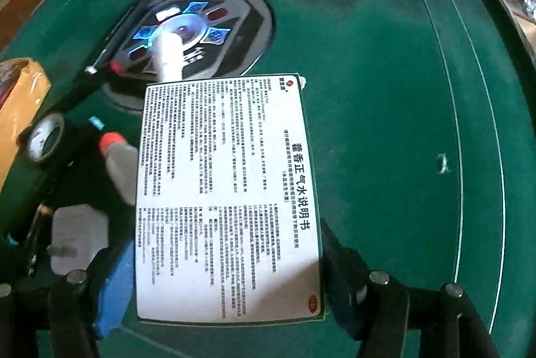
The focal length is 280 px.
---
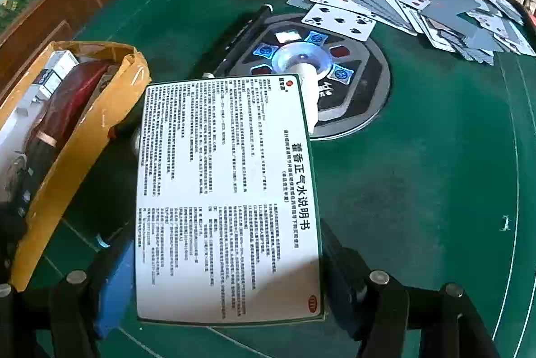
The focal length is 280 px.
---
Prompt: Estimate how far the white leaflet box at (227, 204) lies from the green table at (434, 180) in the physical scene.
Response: 7.9 inches

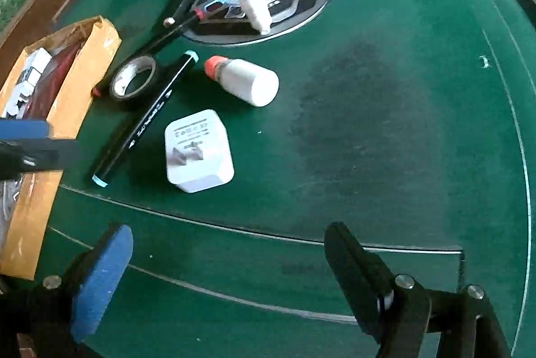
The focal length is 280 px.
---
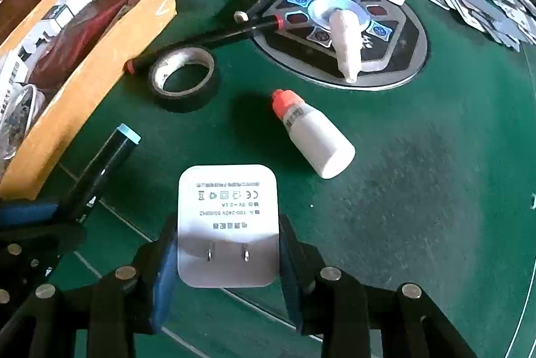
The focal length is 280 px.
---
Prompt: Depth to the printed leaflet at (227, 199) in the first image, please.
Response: 4.0 inches

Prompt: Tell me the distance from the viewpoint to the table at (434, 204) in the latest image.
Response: 6.1 inches

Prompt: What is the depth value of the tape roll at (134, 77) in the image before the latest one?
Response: 11.2 inches

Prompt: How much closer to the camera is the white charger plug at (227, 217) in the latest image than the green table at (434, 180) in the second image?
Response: 3.3 inches

